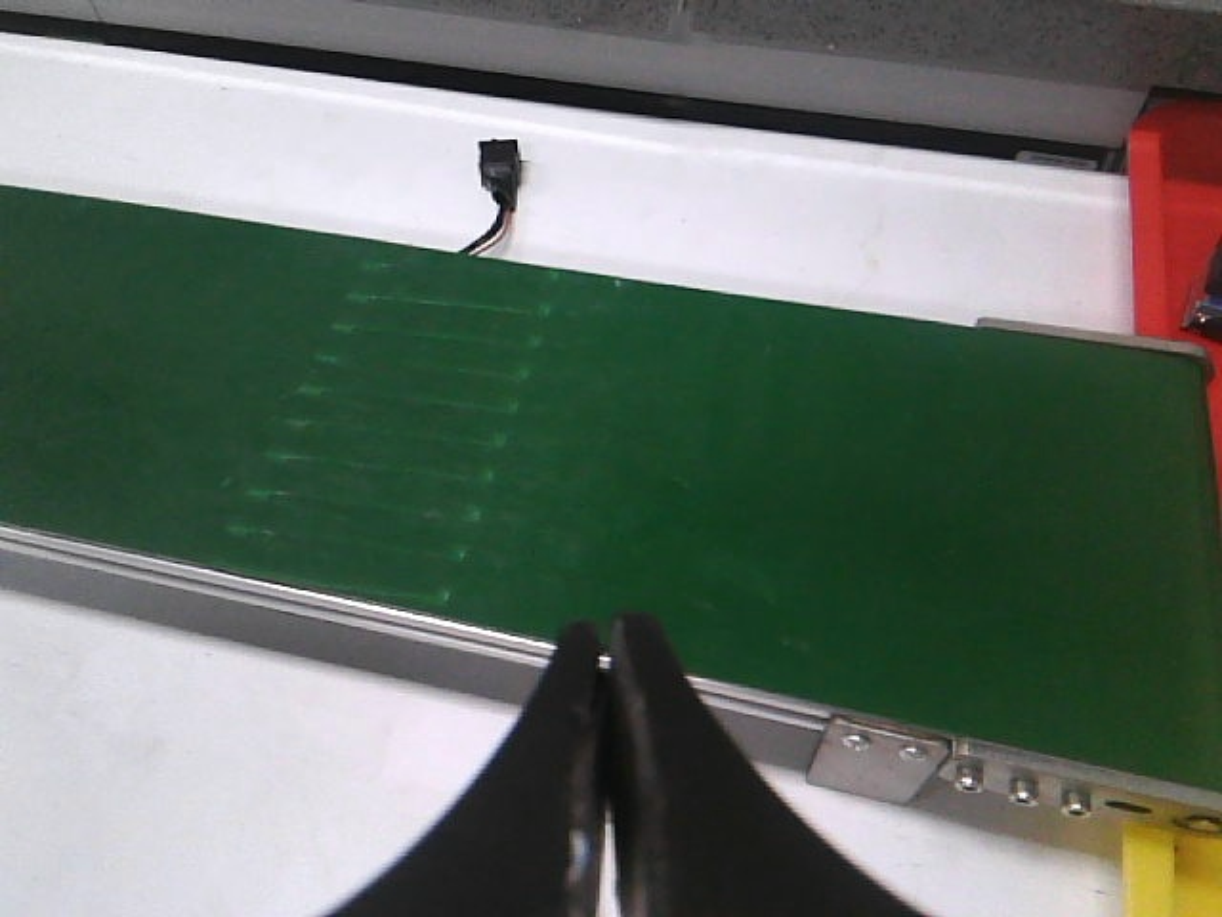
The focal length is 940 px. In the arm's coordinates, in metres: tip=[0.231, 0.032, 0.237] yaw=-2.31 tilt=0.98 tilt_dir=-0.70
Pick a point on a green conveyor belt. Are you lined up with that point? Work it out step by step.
Green conveyor belt: at (940, 526)
Spot straight below the gripper: (669, 915)
Offset right in the picture ≈ 0.090 m
Offset up in the picture ≈ 0.106 m
Picture right, in the arm's axes = (cos(yaw), sin(yaw)) = (cos(-2.31), sin(-2.31)) = (-0.674, -0.739)
Picture up, in the arm's axes = (-sin(yaw), cos(yaw)) = (0.739, -0.674)
Move = offset right × picture right + offset up × picture up = 0.090 × (-0.674, -0.739) + 0.106 × (0.739, -0.674) = (0.018, -0.138) m
Target = tip + move = (0.231, 0.032) + (0.018, -0.138) = (0.249, -0.106) m
Distance to move = √(0.018² + (-0.138)²) = 0.139 m
Lined up (within 0.02 m)? 0.139 ≥ 0.02, so no
